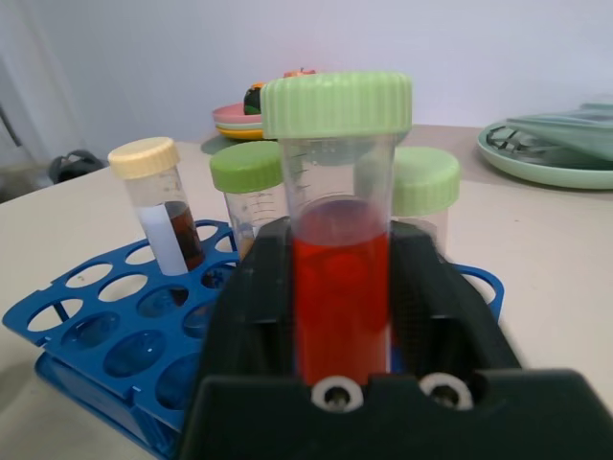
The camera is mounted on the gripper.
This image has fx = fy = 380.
**Looking at this photo, would you say pixel 37,34 is nearer to the camera than the red tube at 342,287? Write 1 for yes and 0 for no.**
0

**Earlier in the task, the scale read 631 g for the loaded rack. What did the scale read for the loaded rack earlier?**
631 g

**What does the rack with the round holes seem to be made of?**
It seems to be made of plastic.

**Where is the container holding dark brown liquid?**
It is standing in the blue rack, at the left.

**Depth estimate for pixel 263,162, please. Give it in millimeters. Number only.**
149

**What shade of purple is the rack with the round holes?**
Blue

